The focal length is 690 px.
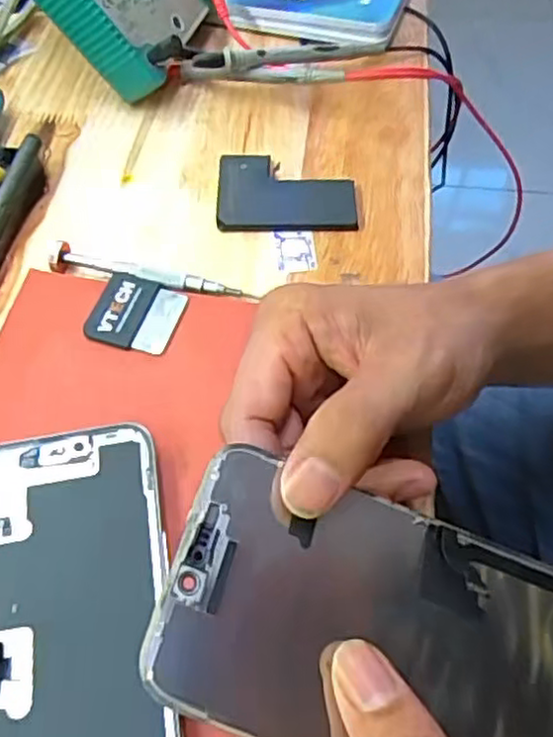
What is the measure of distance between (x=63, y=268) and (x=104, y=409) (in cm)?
8.5

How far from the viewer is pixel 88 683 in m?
0.245

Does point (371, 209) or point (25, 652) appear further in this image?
point (371, 209)

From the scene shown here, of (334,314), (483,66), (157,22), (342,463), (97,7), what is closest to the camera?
(342,463)

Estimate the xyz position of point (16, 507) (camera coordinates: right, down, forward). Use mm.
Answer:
(-102, 54, 271)

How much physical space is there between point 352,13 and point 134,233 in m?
0.223

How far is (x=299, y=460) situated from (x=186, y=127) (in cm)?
27.0

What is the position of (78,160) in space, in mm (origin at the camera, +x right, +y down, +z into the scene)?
(-119, -124, 393)

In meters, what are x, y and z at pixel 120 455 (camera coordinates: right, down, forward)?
(-0.064, 0.035, 0.280)

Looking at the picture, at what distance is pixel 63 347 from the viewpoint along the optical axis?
318mm

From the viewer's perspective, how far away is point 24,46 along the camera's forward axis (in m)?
0.445

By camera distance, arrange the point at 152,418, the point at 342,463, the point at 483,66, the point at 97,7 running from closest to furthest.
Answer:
1. the point at 342,463
2. the point at 152,418
3. the point at 97,7
4. the point at 483,66

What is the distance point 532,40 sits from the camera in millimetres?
1786

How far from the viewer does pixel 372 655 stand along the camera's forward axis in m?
0.201

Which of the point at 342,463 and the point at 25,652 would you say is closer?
the point at 342,463

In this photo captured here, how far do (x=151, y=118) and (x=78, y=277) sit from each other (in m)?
0.131

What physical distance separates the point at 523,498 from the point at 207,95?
1.098 feet

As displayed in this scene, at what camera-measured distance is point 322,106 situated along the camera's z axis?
1.390ft

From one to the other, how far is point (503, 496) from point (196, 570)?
0.323 meters

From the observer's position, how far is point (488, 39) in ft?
5.733

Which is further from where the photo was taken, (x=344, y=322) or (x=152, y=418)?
(x=152, y=418)

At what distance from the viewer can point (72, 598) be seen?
0.844 feet

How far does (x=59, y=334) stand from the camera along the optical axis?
0.322m
